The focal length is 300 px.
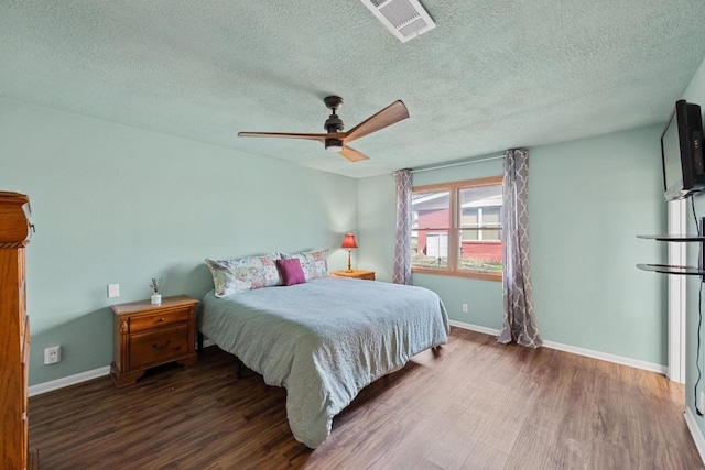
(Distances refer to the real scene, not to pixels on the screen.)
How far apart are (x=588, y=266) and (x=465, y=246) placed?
140 cm

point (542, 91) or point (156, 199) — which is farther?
point (156, 199)

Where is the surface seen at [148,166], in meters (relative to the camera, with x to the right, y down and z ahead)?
(-2.08, -0.69, 3.00)

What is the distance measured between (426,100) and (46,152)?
3.17 metres

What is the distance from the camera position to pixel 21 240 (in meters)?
0.81

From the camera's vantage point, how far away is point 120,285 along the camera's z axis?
9.28 ft

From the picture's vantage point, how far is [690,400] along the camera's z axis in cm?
204

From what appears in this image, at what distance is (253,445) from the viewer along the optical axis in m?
1.85

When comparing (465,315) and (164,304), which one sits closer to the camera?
(164,304)

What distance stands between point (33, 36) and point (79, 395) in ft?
8.36

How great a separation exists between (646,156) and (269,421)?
13.4ft

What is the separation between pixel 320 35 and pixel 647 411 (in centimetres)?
339

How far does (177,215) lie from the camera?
321 cm

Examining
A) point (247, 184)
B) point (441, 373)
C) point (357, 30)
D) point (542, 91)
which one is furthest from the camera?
point (247, 184)

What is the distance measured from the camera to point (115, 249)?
2.80 meters

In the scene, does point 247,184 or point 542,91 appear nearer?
point 542,91

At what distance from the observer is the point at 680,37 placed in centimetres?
159

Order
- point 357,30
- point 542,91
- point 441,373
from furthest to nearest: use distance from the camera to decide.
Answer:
point 441,373 > point 542,91 > point 357,30

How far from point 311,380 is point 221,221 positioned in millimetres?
2426

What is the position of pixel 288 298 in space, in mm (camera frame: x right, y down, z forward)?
(-628, 622, 2877)

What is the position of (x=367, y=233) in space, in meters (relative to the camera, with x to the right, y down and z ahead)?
(0.27, -0.02, 5.29)

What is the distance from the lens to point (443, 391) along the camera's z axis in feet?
8.16

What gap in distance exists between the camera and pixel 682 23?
1484 mm
